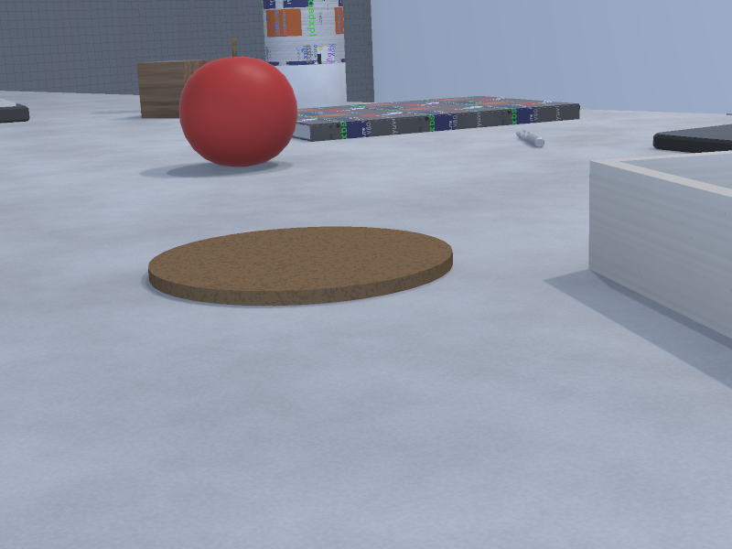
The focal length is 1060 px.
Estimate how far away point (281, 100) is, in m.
0.55
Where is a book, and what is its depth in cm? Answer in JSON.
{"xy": [425, 116], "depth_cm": 72.2}
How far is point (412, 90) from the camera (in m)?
5.34
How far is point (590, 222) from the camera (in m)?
0.30
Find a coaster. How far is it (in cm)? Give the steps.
Location: (300, 265)
Edge pixels: (148, 274), (452, 258)
Apparent size = sqrt((452 - 148)**2 + (274 - 258)**2) = 304 px
Physical size ~ 8.8 cm
Distance = focal length * physical size / apparent size = 1060 * 8.8 / 304 = 30.7 cm
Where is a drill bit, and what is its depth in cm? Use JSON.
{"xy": [531, 138], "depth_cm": 61.5}
